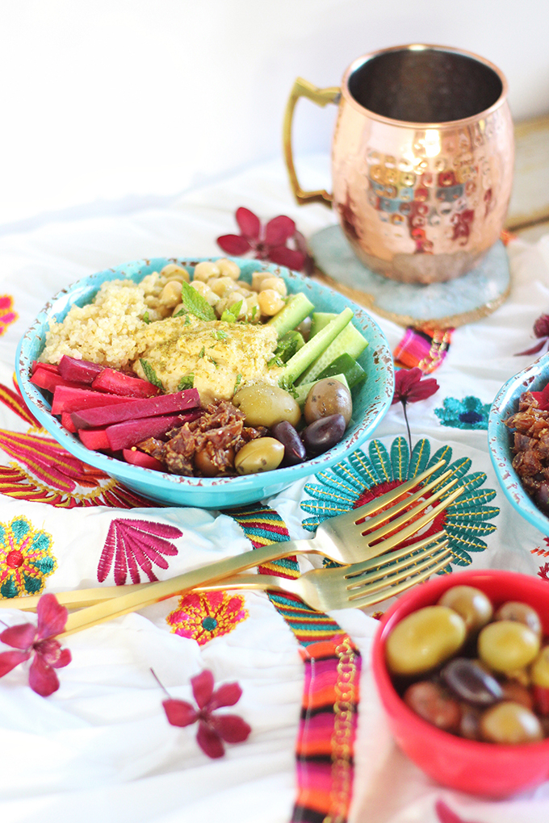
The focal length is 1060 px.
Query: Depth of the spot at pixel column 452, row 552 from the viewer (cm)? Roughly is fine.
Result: Close to 43 centimeters.
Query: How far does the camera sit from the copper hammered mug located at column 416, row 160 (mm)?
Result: About 512 millimeters.
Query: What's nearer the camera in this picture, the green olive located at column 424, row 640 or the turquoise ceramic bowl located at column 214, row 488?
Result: The green olive is closer to the camera.
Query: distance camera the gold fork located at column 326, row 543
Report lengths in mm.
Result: I'd estimate 419 millimeters.
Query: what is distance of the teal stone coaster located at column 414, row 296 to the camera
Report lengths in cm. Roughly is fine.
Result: Roughly 57 centimeters.
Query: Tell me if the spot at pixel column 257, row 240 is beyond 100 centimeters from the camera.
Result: No.
